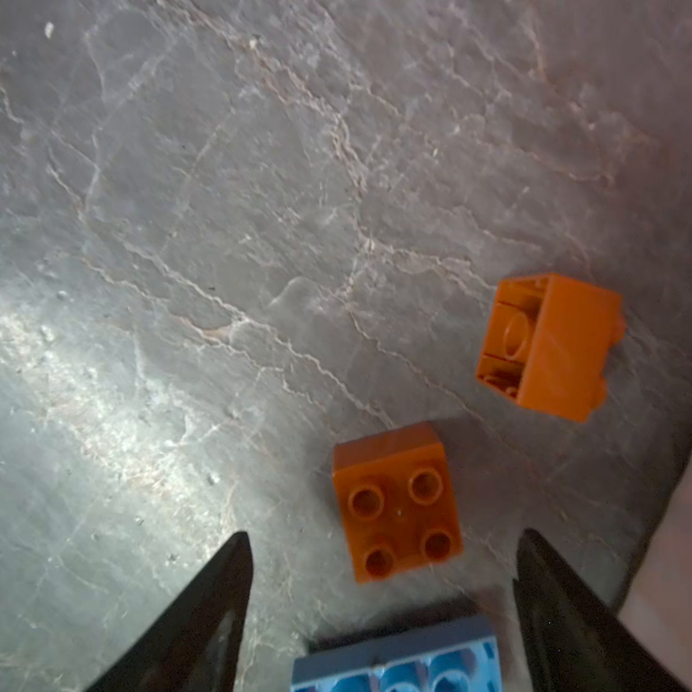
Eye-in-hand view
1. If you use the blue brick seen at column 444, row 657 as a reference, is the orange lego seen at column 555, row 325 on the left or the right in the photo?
right
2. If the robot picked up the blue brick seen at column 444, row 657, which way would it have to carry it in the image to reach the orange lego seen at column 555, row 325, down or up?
up
